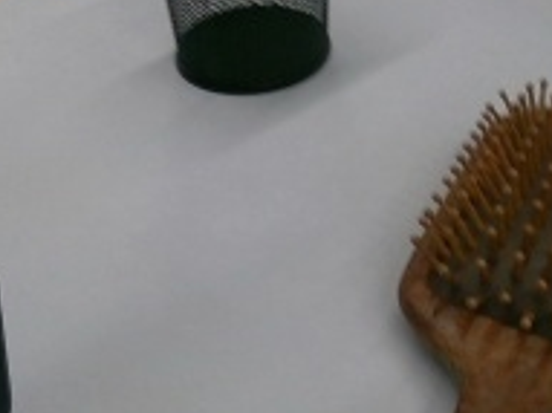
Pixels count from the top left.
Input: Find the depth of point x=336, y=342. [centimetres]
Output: 21 cm
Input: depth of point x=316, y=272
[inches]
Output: 9 in
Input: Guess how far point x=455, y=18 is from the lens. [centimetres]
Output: 36 cm
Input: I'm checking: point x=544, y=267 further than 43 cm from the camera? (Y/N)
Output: N
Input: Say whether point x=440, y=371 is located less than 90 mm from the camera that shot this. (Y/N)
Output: N
